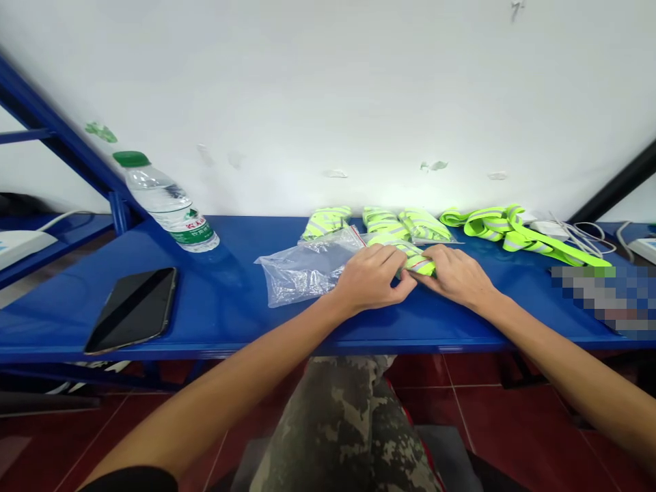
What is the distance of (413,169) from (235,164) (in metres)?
0.411

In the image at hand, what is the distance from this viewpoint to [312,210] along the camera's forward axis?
56.9 cm

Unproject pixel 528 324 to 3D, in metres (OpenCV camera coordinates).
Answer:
(0.248, 0.130, 0.225)

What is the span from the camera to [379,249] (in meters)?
0.282

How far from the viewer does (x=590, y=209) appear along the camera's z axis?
0.443 metres

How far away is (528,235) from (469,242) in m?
0.119

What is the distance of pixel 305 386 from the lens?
1.208ft

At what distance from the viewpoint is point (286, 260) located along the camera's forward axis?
0.369 metres

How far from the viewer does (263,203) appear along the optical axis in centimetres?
56.3

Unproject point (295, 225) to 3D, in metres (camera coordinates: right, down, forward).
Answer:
(-0.083, -0.074, 0.619)

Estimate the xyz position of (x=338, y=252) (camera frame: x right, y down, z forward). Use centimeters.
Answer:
(2.0, 1.3, 36.8)

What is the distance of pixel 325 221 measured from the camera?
463 millimetres

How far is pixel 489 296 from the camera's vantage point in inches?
10.19

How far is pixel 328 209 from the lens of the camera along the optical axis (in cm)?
51.1

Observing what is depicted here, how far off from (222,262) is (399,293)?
418 mm
